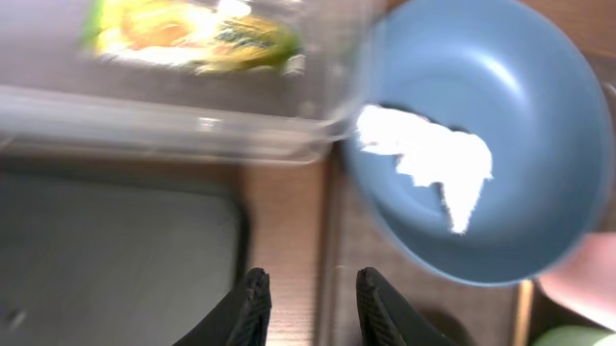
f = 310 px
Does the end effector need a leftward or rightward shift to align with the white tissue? right
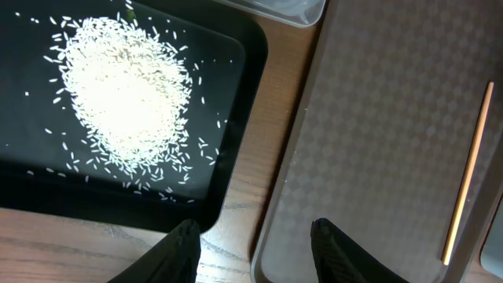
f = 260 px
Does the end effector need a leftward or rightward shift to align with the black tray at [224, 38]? left
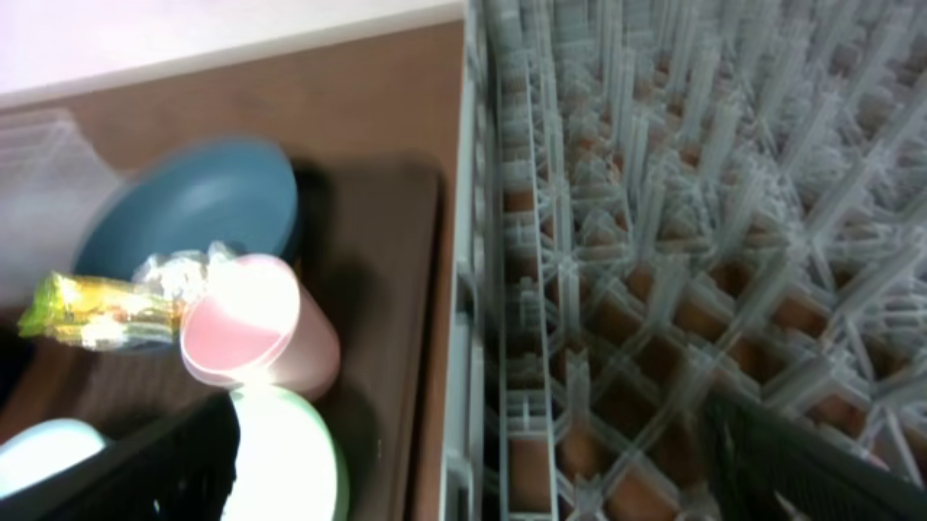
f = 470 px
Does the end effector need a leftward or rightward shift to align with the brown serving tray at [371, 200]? left
